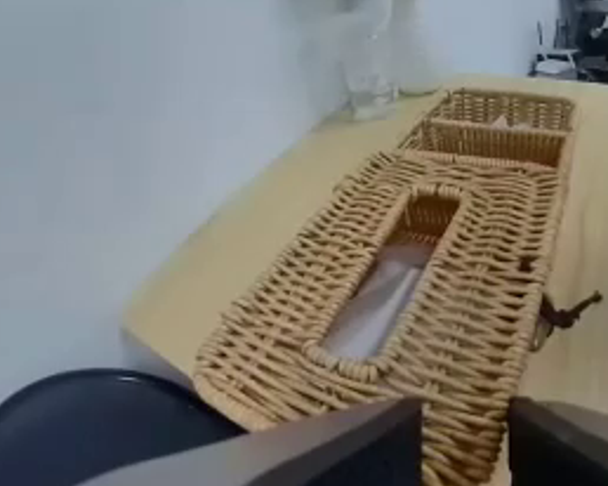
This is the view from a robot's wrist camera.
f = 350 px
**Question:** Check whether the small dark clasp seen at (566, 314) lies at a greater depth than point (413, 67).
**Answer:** no

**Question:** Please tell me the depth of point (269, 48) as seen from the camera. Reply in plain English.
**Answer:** 44.9 cm.

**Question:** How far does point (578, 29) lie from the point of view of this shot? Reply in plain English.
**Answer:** Somewhere near 158.9 cm.

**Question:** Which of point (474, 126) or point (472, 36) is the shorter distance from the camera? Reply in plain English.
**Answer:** Point (474, 126) is closer to the camera.

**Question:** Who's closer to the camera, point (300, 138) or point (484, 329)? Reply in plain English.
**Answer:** I'd say point (484, 329).

